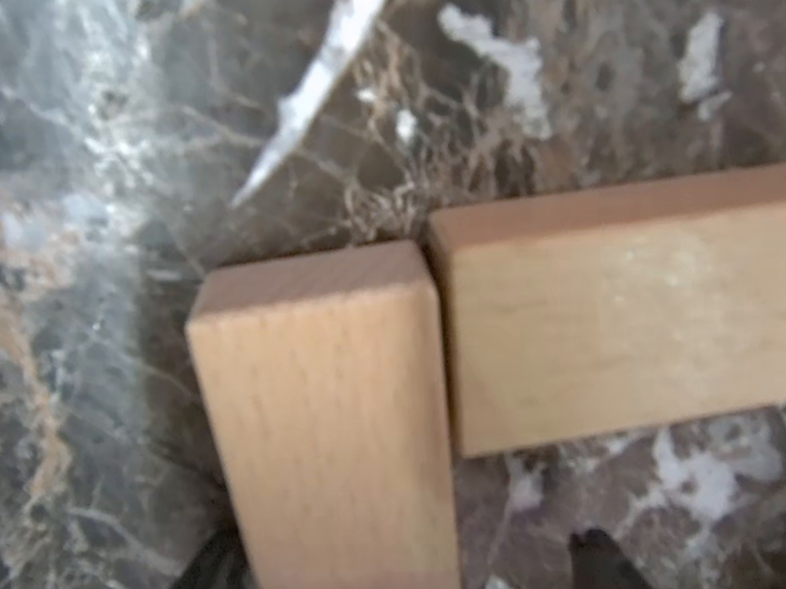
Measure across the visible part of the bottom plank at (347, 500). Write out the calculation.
Actual size ≈ 3.0 cm
Opposite edges: (234, 510), (454, 491)
Size in the image = √((454 - 234)² + (510 - 491)²) = 221 px
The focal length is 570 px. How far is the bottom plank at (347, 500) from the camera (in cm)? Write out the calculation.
Distance from the camera = focal length · actual size / size in the image = 570 · 3.0 / 221 = 7.7 cm
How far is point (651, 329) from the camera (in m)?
0.07
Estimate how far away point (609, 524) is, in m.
0.11
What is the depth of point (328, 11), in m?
0.07
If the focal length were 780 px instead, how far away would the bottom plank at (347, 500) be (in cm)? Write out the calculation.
Distance from the camera = focal length · actual size / size in the image = 780 · 3.0 / 221 = 10.6 cm
